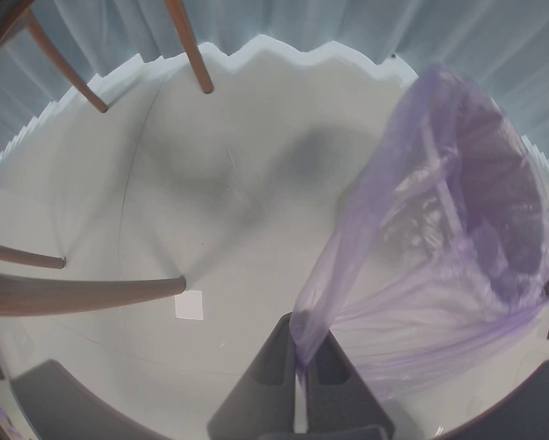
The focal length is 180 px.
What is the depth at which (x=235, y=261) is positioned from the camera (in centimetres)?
29.3

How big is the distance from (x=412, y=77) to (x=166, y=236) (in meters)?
0.767

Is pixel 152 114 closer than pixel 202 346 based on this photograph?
No

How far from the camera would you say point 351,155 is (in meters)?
0.327

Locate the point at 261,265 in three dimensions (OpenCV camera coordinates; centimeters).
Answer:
(-2.2, 7.5, 29.1)

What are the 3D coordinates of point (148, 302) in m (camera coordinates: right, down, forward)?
(-0.231, 0.146, 0.276)

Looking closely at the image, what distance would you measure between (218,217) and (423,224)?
0.378m

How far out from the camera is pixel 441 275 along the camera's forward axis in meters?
0.239

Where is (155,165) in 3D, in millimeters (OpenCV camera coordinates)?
(-246, -109, 332)

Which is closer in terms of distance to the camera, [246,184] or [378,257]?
[378,257]

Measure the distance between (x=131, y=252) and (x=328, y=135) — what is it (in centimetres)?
44.9

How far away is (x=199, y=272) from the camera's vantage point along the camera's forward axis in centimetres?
28.9

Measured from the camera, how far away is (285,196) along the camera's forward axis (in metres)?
0.317

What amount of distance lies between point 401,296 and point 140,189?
520 millimetres

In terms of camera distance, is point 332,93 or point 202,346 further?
point 332,93

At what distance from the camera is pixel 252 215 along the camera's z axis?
312mm

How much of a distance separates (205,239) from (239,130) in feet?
0.720

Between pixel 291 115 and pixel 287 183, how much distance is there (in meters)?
0.154

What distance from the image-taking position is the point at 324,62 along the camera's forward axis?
0.372m

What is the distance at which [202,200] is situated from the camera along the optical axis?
31.8cm

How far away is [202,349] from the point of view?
0.860 ft
